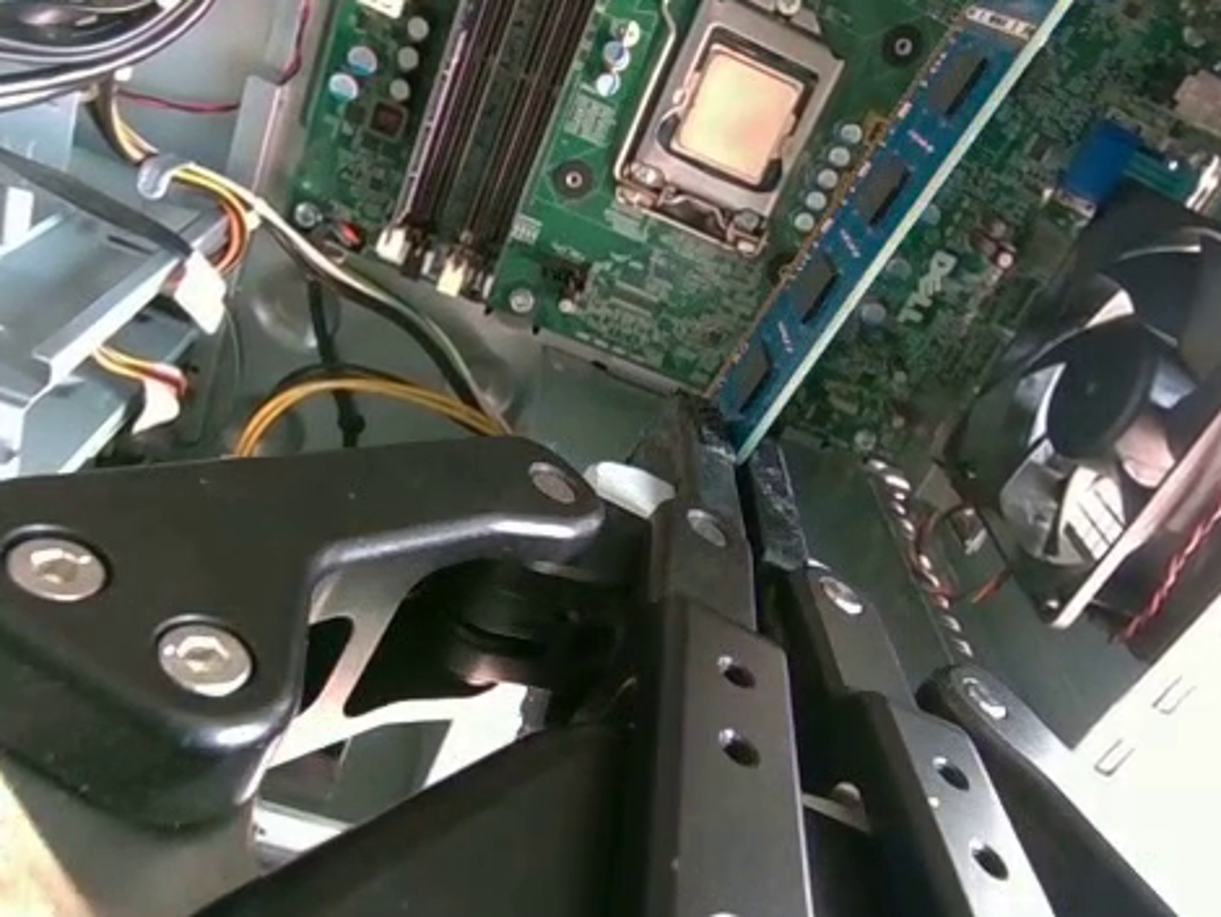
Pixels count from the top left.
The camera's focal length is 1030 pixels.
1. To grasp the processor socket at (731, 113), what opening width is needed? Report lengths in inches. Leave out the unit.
1.9
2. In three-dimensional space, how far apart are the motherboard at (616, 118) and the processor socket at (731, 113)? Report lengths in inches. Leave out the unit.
1.4
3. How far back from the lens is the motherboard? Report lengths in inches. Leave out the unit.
12.3
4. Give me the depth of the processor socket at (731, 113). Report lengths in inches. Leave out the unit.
12.1
